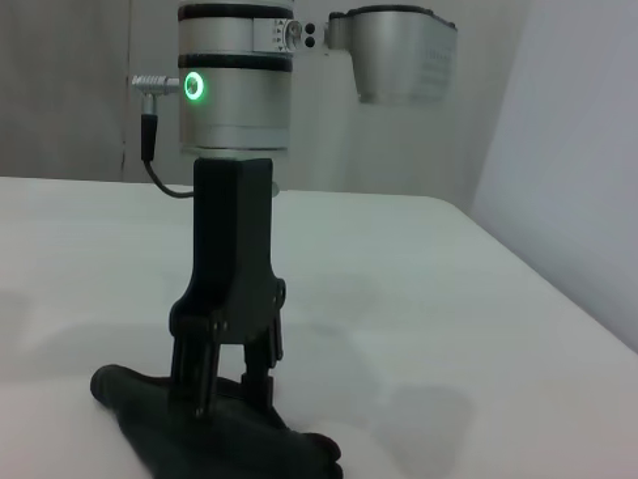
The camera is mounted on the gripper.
Q: Quick one: depth of the rag at <243, 462>?
A: 40.4 centimeters.
Q: At what distance from the camera does the spot at pixel <141, 299> appear?
A: 58.0 centimeters.
Q: How far is the spot at pixel <239, 232> from where the picture was taken?
A: 35.6 centimeters.
Q: Under 60 centimeters from the camera, the spot at pixel <263, 292>?
A: Yes.
Q: Compare the spot at pixel <352, 196> with the spot at pixel <341, 257>: which one is closer to the camera?
A: The spot at pixel <341, 257>.
Q: How far is the spot at pixel <535, 280> away from the rag at <243, 462>?
A: 41.3 centimeters.
Q: How far off is the spot at pixel <535, 280> from whoever took this picture?
A: 73.3 centimeters.
Q: Distance, the spot at pixel <395, 219> to the spot at pixel <341, 257>?
A: 13.0 centimeters.
